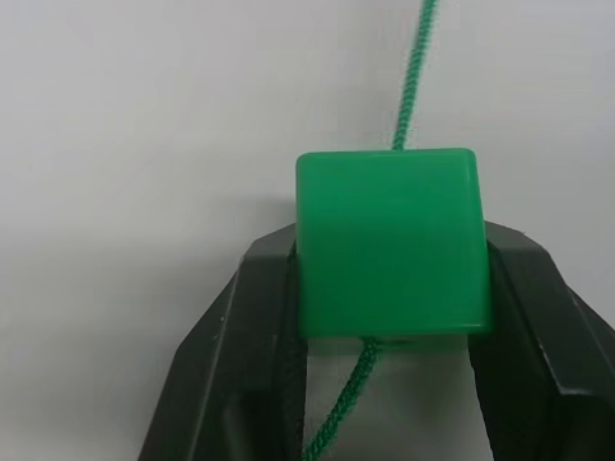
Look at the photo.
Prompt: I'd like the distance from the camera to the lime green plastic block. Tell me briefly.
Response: Approximately 7.5 cm.

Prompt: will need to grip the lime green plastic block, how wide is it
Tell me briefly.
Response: 2.8 cm or so.

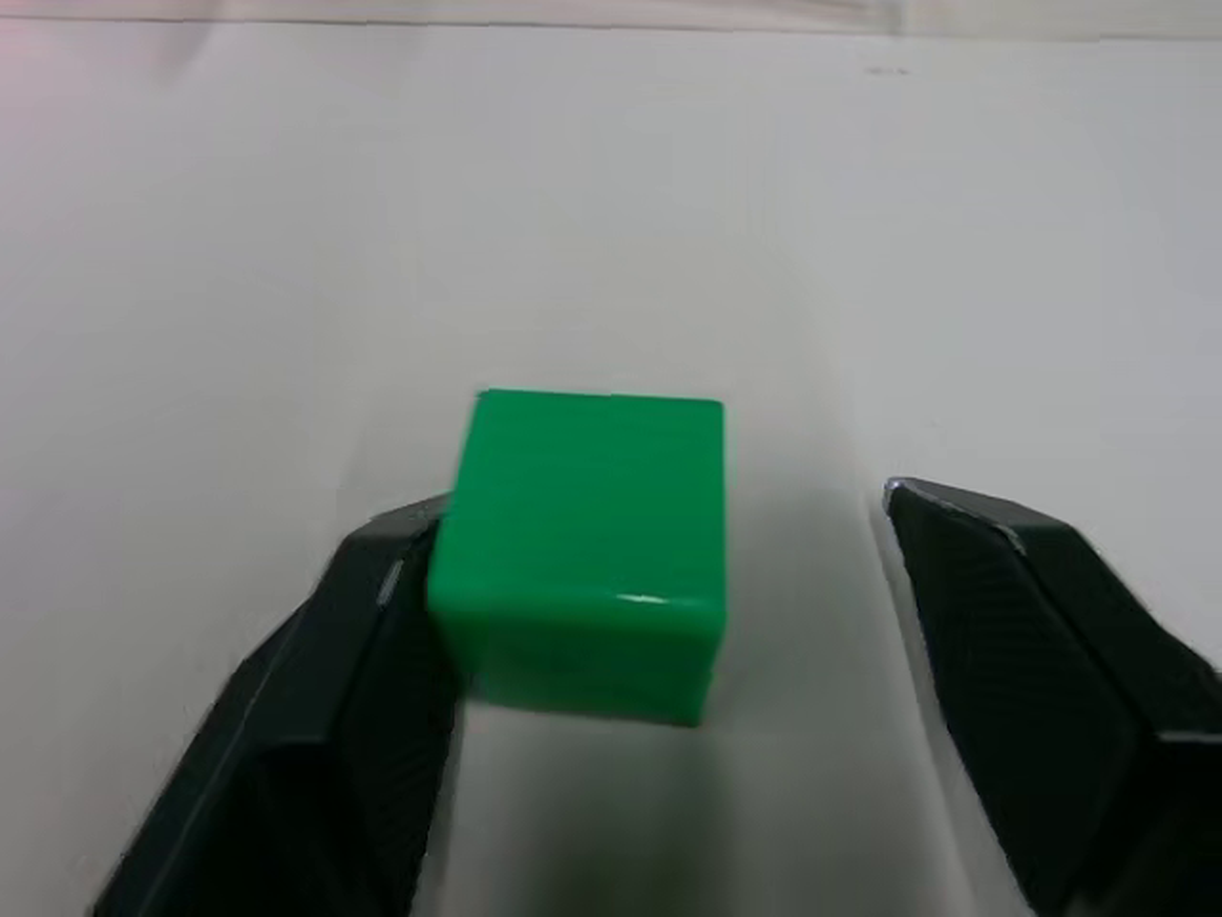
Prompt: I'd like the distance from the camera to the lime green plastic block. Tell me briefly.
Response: Approximately 7.1 cm.

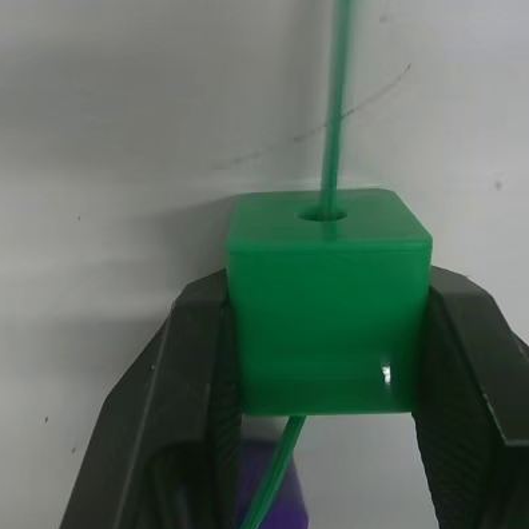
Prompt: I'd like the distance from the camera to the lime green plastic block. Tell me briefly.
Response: Approximately 7.3 cm.

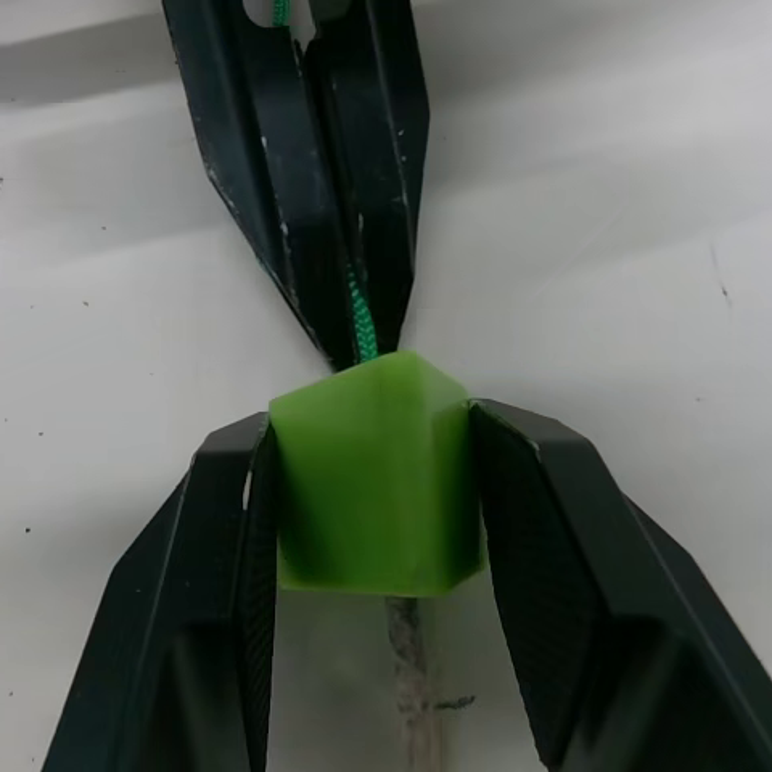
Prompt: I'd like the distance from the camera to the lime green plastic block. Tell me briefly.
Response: Approximately 7.8 cm.

